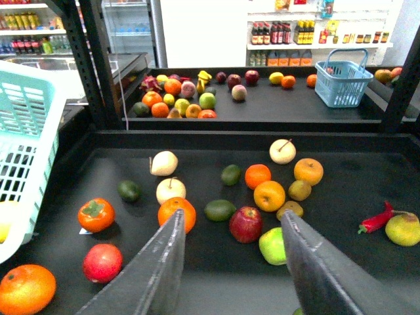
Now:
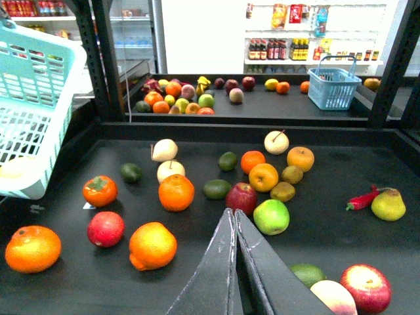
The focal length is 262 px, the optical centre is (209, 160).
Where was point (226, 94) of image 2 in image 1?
[229, 90]
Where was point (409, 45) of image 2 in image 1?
out of view
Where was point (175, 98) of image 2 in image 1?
[175, 98]
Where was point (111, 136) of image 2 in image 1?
[108, 145]
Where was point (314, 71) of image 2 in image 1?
[321, 65]
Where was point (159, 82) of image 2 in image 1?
[158, 78]
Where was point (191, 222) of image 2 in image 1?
[193, 250]
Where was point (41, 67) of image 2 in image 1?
[18, 99]
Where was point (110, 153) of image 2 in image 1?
[107, 165]
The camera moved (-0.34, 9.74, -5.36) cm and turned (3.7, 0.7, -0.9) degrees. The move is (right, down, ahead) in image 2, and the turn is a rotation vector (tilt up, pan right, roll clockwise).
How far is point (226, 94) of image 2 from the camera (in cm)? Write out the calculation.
Same point in image 1: (229, 90)
Lens distortion: small
With the camera's turn undone = (229, 90) rotated by (-3.7, -0.7, 0.9) degrees = (226, 108)
Parallax in y = 108 - 94 = 14 px
Pixels from centre = 108 - 160 = -52 px
Depth = (focal length * move down - pixels from centre * move ahead) / parallax = (262 * 9.74 - (-52) * (-5.36)) / 14 = (2551.88 - 278.72) / 14 = 2273.16 / 14 = 162.4 cm
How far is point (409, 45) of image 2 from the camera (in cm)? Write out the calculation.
Same point in image 1: out of view, so can't triangulate
Depth ≈ 85.7 cm
